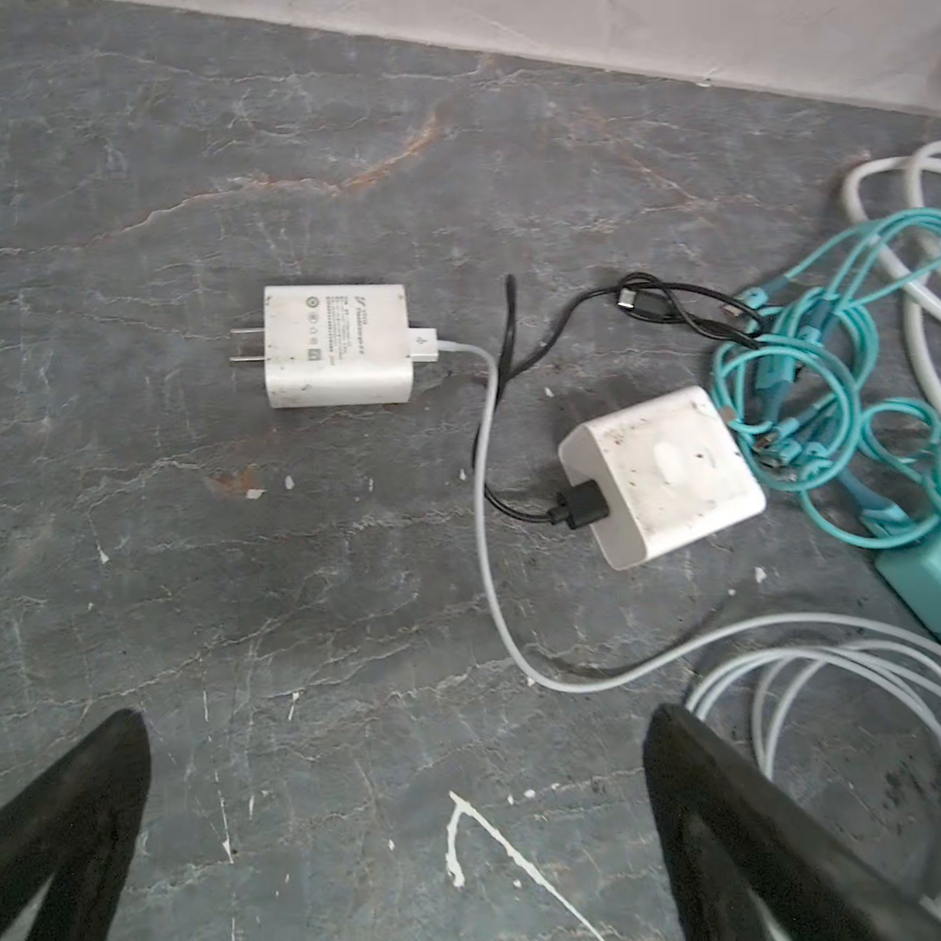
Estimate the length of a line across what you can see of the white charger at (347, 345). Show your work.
Actual span ~ 7.3 cm
Endpoints: (263, 346), (436, 344)
Span in pixels = sqrt((436 - 263)**2 + (346 - 344)**2) = 173 px
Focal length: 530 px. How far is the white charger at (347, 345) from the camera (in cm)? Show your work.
Distance from the camera = focal length * actual span / span in pixels = 530 * 7.3 / 173 = 22.4 cm
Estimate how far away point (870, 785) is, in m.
0.200
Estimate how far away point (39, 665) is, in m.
0.183
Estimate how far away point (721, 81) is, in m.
0.348
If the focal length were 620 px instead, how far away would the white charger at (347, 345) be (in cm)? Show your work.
Distance from the camera = focal length * actual span / span in pixels = 620 * 7.3 / 173 = 26.2 cm
